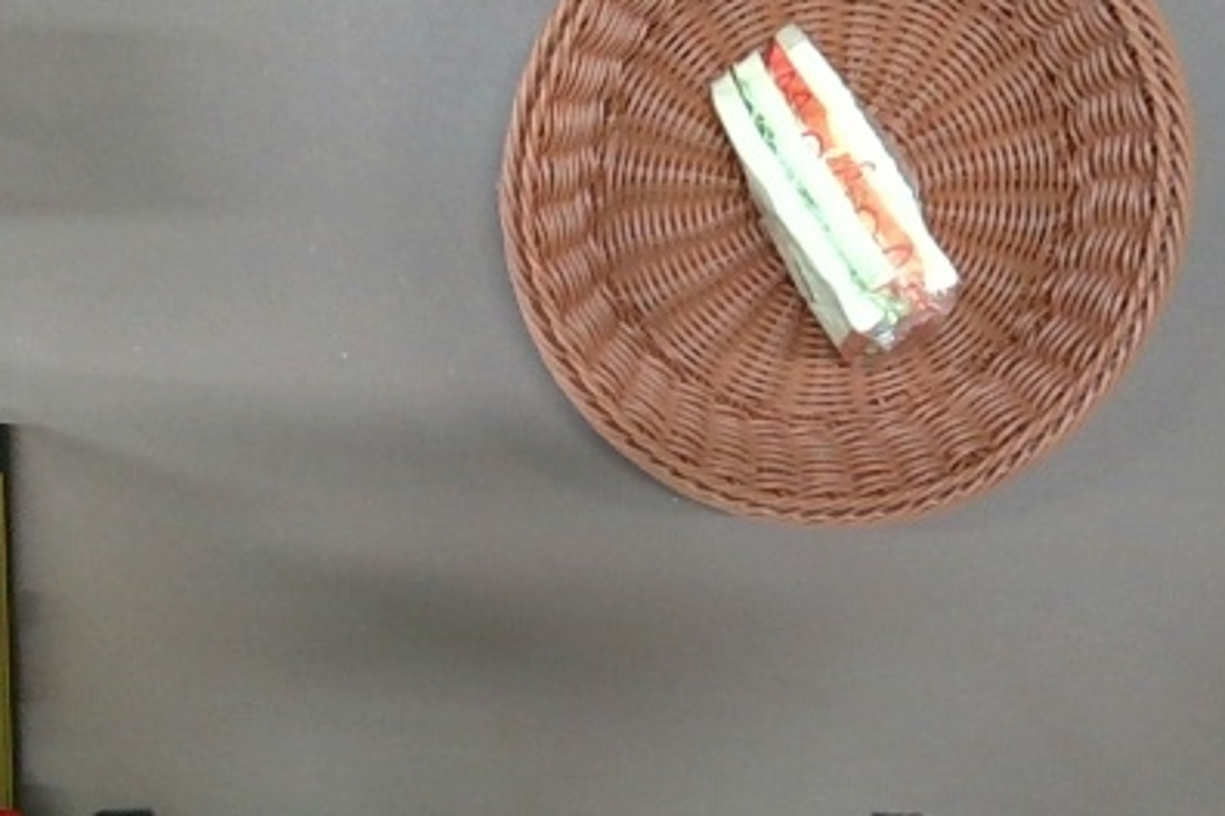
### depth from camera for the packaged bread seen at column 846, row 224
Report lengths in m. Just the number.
0.463

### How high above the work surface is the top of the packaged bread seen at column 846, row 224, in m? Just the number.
0.122

